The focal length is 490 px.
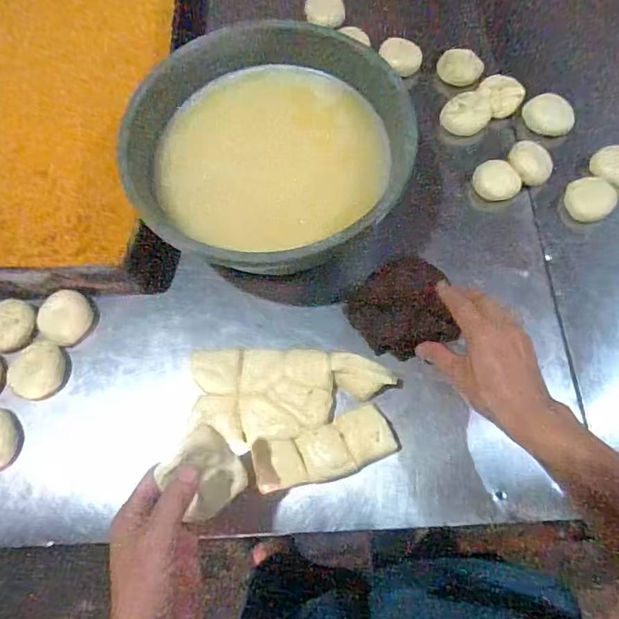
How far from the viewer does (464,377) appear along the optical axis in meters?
0.425

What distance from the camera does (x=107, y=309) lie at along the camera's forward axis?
0.541 meters

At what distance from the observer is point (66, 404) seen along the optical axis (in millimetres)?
524

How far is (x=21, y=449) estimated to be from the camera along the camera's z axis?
507 millimetres

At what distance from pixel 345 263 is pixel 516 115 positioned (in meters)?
0.316

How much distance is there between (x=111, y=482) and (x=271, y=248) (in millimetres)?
296

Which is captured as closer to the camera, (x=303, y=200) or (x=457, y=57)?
(x=303, y=200)

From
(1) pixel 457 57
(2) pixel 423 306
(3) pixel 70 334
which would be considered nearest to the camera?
(2) pixel 423 306

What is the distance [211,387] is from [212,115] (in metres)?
0.305

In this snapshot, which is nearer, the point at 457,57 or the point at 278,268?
the point at 278,268

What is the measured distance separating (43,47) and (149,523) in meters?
0.655

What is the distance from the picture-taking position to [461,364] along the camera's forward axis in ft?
1.412

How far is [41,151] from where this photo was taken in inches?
23.48

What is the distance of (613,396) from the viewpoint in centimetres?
49.7

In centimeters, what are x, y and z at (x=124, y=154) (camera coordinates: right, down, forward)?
(-18.5, -15.4, 48.6)

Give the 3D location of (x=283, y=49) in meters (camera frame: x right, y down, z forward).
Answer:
(-0.030, -0.298, 0.558)

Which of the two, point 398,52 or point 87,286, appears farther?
point 398,52

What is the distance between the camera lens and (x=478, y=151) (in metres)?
0.613

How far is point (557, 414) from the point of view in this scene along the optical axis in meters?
0.382

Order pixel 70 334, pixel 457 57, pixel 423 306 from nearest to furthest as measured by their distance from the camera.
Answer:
pixel 423 306 → pixel 70 334 → pixel 457 57

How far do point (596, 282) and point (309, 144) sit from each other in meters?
0.358

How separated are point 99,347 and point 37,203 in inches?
7.53

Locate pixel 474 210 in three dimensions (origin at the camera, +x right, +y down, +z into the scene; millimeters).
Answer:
(197, -118, 581)
